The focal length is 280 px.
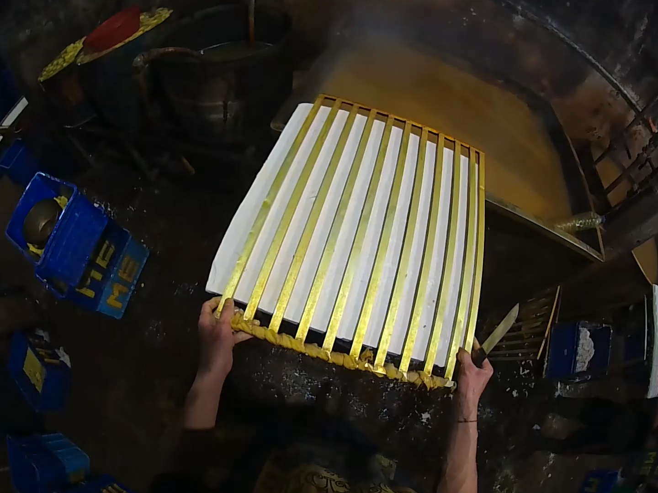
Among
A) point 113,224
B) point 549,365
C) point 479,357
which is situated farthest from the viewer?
point 549,365

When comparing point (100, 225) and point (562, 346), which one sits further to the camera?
point (562, 346)

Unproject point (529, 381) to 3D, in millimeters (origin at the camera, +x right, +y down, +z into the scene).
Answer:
(1305, 873, 1326)

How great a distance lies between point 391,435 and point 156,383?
1307 millimetres

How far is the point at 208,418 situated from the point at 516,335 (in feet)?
5.666

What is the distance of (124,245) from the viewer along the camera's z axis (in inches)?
46.78

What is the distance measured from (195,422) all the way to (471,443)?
452 millimetres

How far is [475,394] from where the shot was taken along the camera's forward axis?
0.397 meters

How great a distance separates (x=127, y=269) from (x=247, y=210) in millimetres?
1196

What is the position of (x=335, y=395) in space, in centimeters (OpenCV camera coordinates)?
(3.4, 71.9, 122.9)

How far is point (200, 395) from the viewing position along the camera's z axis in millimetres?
343

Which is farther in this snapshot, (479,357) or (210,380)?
(479,357)

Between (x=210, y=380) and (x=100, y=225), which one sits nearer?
(x=210, y=380)

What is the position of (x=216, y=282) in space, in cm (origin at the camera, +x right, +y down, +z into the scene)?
(-19.8, 6.3, 46.9)

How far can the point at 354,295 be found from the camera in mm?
491

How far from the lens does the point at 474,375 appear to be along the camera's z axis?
415 millimetres

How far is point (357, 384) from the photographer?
4.339ft

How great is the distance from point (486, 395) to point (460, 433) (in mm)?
1301

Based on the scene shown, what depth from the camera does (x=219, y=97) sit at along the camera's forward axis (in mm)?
838

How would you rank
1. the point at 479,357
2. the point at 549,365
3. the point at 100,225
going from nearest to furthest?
the point at 479,357, the point at 100,225, the point at 549,365

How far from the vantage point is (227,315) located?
0.425 m

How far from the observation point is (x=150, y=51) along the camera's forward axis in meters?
0.663

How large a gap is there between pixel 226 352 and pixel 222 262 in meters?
0.168
